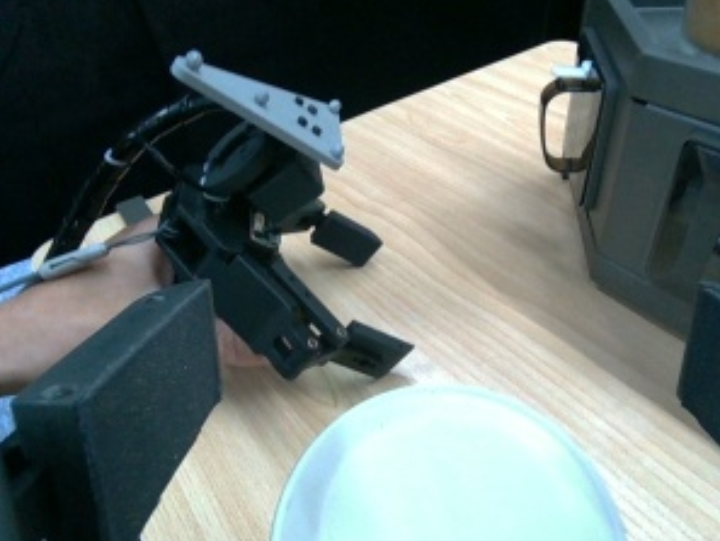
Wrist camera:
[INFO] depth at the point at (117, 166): 0.211 m
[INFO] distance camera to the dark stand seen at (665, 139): 0.183 m
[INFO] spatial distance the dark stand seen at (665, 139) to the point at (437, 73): 1.205 m
